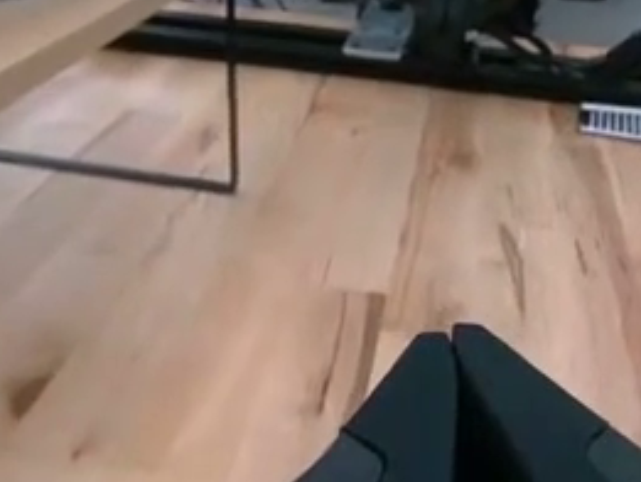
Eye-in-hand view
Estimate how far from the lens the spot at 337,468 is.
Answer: about 0.067 m
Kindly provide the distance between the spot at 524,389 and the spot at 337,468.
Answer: about 0.026 m
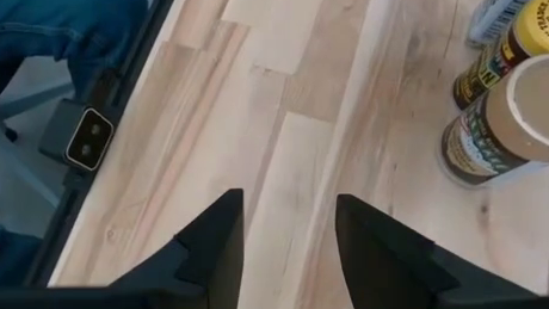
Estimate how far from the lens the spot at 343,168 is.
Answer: about 0.324 m
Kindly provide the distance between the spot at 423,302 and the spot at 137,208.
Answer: about 0.290 m
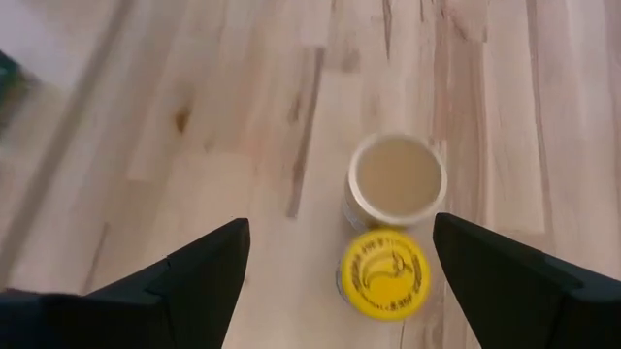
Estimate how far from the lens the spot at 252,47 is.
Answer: about 0.357 m
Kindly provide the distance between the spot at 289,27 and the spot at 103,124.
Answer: about 0.231 m
